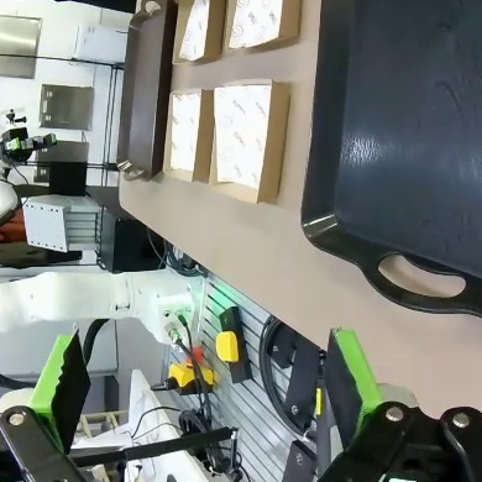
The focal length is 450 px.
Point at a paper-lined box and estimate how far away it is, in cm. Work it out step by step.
Position in the image: (189, 124)
Edges: (185, 179), (193, 91)
Apparent size = √((193 - 185)² + (179 - 91)²) = 88 px
True size ≈ 14.3 cm
Depth = focal length × true size / apparent size = 450 × 14.3 / 88 = 73.1 cm
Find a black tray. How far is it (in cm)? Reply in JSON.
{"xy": [450, 148], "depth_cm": 30.0}
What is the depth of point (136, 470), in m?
1.269
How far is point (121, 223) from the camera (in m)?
1.777
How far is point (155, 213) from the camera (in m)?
0.911
